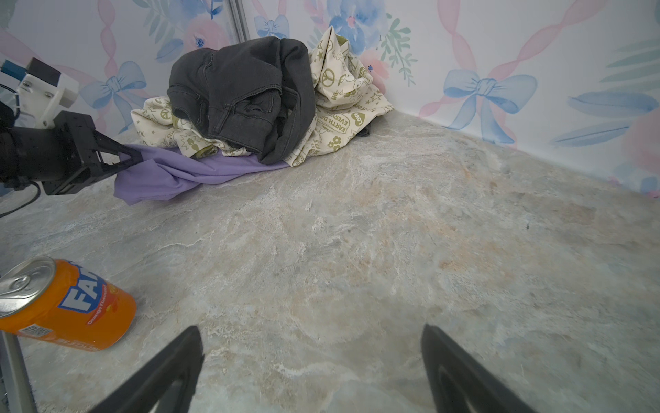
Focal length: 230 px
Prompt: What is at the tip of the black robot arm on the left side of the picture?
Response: a purple cloth

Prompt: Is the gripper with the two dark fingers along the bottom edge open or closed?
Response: open

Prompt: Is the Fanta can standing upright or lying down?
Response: The Fanta can is lying on its side.

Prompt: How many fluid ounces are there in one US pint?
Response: There are 16 US fluid ounces in one US pint.

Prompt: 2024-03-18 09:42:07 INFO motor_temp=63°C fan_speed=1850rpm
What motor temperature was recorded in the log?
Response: The log recorded a motor temperature of 63°C.

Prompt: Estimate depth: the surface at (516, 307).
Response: Roughly 27 cm

